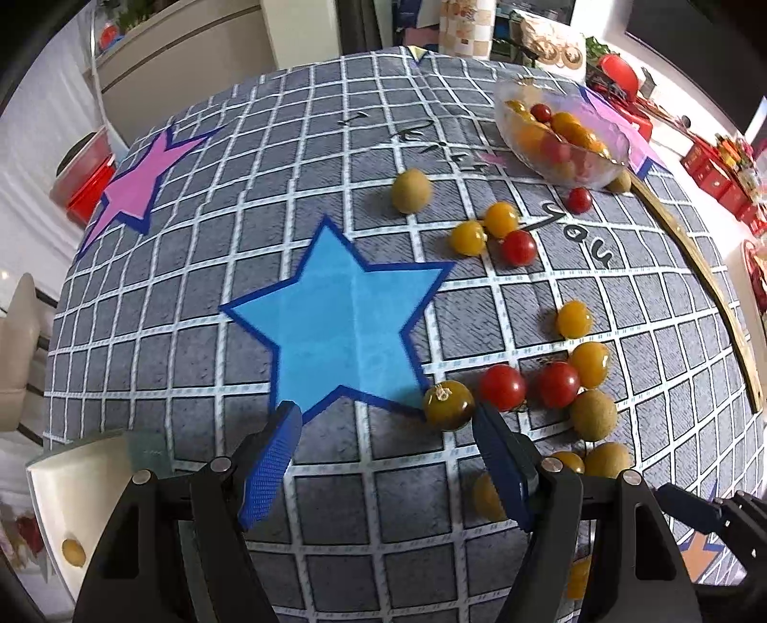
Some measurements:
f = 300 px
Let's figure out how wide the dull olive-yellow fruit at (448, 403) is. (in meters)
0.022 m
What is the depth value of the dull yellow-green round fruit at (592, 409)? (in meters)
0.112 m
